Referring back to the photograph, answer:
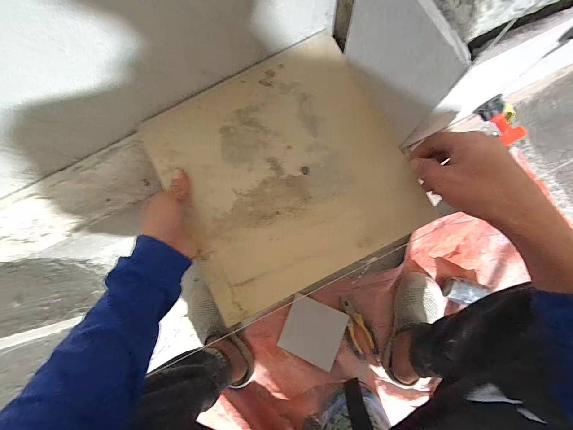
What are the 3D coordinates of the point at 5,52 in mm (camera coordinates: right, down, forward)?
(-252, -146, 224)

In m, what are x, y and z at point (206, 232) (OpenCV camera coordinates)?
(-0.105, 0.022, 0.326)

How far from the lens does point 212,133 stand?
13.47 inches

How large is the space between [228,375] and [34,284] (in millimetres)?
482

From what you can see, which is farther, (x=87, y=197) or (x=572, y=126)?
(x=572, y=126)

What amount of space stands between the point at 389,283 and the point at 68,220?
71.6 centimetres

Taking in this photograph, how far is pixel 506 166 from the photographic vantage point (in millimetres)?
212

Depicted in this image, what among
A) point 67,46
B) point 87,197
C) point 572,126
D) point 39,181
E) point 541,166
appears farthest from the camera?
point 541,166

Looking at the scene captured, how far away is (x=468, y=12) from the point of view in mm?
183

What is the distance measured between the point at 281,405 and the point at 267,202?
1.992ft

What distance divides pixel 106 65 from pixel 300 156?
238 millimetres

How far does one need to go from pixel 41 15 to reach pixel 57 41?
24mm

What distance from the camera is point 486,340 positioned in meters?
0.333

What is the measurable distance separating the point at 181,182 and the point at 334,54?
0.884 ft

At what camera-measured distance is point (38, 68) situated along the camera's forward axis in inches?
9.73

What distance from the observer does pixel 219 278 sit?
1.046 feet

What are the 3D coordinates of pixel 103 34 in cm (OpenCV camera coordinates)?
(-17.9, -17.7, 24.4)

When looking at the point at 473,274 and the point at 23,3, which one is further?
the point at 473,274

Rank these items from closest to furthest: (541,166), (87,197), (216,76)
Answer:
(216,76), (87,197), (541,166)

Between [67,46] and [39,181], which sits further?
[39,181]

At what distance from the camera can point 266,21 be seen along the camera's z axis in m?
0.304

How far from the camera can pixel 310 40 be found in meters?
0.352

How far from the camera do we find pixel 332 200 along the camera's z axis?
12.83 inches
